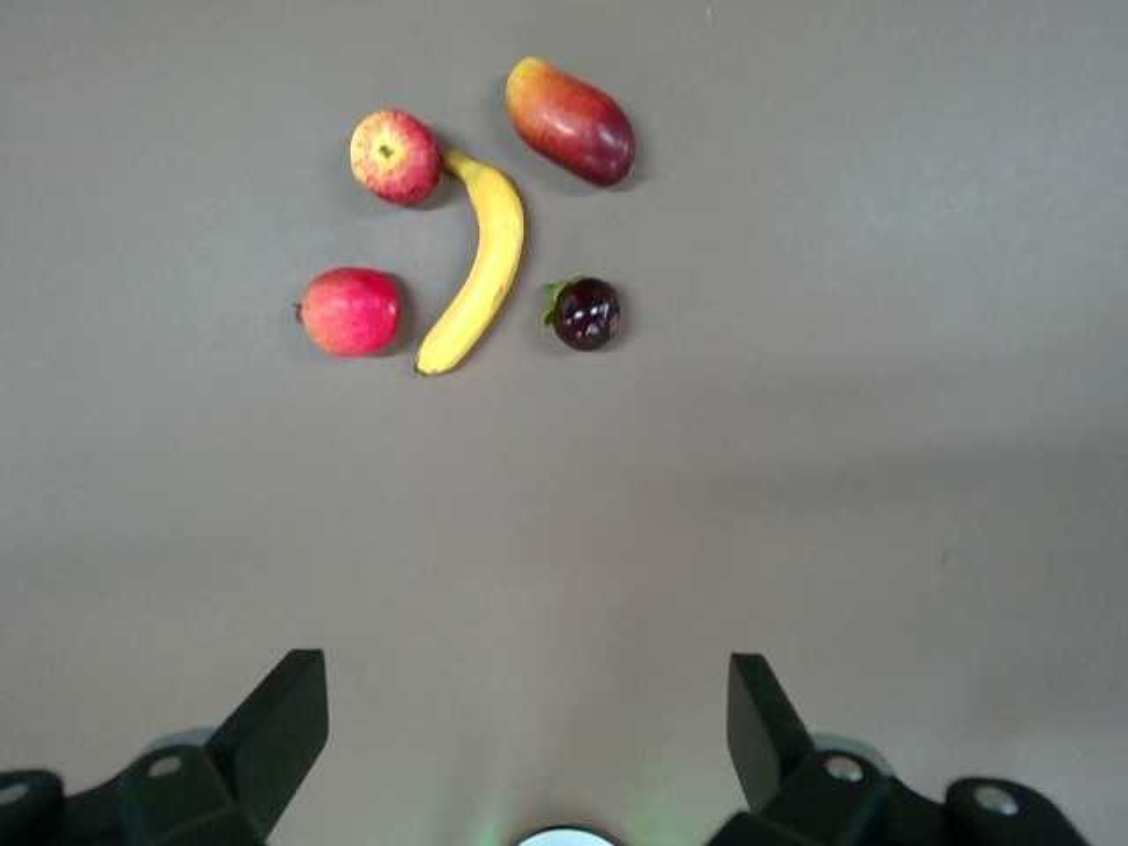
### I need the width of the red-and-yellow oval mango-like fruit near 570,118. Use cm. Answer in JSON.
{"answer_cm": 6.3}

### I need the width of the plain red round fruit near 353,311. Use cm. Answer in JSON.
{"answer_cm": 8.2}

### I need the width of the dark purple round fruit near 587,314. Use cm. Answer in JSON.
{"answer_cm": 6.1}

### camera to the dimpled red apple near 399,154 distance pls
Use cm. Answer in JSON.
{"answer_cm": 52.8}

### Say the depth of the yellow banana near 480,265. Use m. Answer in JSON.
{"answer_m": 0.567}

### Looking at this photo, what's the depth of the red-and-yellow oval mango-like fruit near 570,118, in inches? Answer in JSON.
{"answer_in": 20.7}

